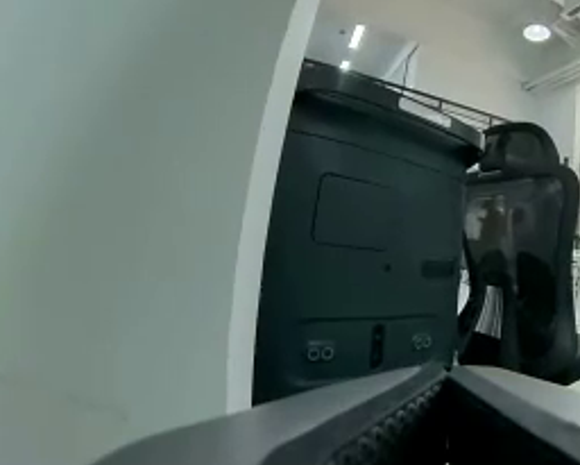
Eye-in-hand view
Give the depth of the point at column 549, row 71 relative to the camera. 487.4 cm.
How far is the point at column 490, row 26 beyond the point at column 463, row 205 as seen from the camera? 452.2 cm.
What's the length of the vector from the point at column 506, row 277 to the point at column 270, row 41? 97.4 cm.
How far off is the point at column 506, row 277 from whoever took this picture? 86.0 cm.
Would the point at column 322, row 164 be farther from the viewpoint than the point at column 130, row 166? Yes or no? Yes.
Is the point at column 270, row 41 more distant from the camera than 8.3 cm? Yes or no? Yes.
What's the as-the-crow-flies distance from the point at column 549, row 71 to the point at column 322, row 164? 712.8 cm.
